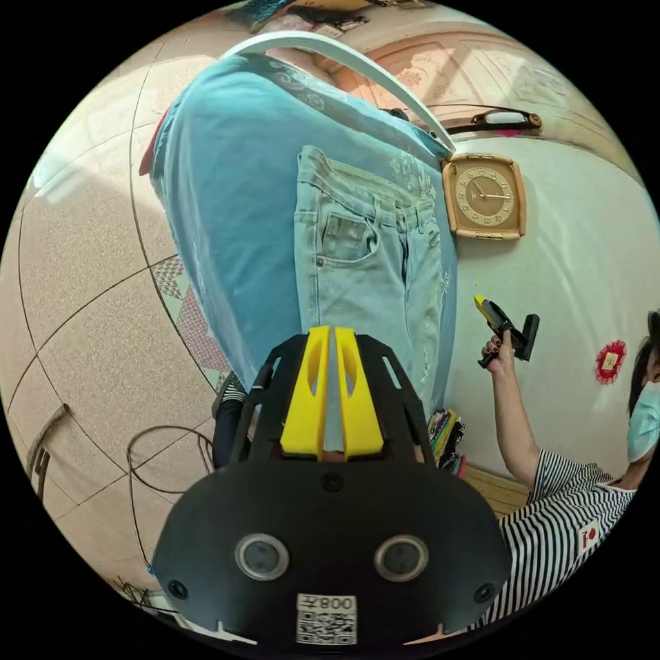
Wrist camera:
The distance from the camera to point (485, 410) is 124.5 cm.
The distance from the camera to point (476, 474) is 139.6 cm.
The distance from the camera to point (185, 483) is 75.2 cm.
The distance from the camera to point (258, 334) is 29.8 cm.
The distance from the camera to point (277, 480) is 4.6 cm.
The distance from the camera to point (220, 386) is 89.5 cm.
